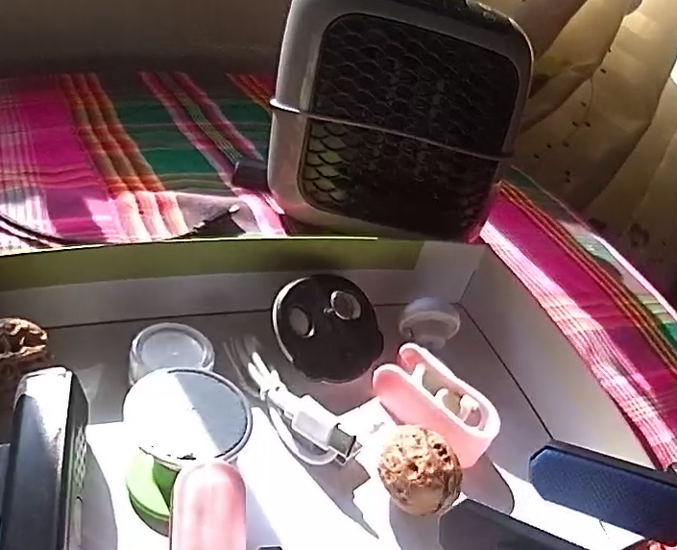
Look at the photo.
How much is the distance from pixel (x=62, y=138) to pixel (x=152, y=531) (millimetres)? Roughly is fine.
Looks like 269 mm.

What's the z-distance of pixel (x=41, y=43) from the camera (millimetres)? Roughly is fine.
Roughly 458 mm.

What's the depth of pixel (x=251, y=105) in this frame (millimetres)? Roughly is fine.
About 443 mm from the camera.

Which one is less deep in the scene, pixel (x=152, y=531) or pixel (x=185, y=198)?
pixel (x=152, y=531)

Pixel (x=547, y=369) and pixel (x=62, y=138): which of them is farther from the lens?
Pixel (x=62, y=138) is more distant.

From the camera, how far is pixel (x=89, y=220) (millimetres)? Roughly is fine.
Maybe 261 mm.

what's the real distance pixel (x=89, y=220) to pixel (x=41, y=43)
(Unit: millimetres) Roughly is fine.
Best guess: 304 mm.

